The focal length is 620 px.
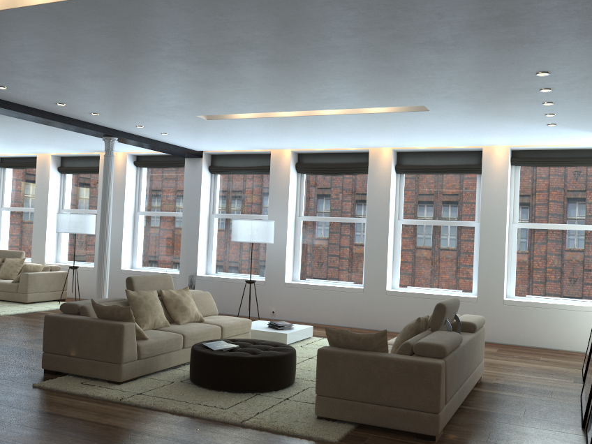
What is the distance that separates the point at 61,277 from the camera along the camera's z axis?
12162 millimetres

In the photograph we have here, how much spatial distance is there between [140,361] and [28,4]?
3.38 metres

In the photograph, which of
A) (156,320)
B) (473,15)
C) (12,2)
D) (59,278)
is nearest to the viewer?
(473,15)

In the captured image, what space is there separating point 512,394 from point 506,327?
10.8ft

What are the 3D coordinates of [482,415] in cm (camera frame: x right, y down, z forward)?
(162, 169, 537)

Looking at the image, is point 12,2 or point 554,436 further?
point 554,436

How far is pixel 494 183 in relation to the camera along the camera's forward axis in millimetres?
9510

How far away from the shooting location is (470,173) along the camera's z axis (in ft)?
32.6

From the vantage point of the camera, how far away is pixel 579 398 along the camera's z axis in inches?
243

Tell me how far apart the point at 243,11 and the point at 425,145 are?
19.4ft

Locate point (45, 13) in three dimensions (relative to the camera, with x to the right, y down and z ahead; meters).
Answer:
(-1.80, -1.50, 4.46)

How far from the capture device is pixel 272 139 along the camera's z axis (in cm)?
973

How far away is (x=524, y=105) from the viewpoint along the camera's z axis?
6.62 m

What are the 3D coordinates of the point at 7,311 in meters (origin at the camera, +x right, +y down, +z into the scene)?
(-4.84, 1.49, 10.43)

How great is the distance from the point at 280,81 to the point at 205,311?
339 centimetres

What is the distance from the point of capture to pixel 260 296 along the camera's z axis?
11.1m

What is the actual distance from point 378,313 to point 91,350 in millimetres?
5382

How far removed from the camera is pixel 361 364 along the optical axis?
15.9ft

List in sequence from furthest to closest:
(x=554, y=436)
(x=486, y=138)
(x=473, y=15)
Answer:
(x=486, y=138) → (x=554, y=436) → (x=473, y=15)

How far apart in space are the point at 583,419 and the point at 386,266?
5091 mm

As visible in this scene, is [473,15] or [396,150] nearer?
[473,15]

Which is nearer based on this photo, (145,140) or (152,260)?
(145,140)

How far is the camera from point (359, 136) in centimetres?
908
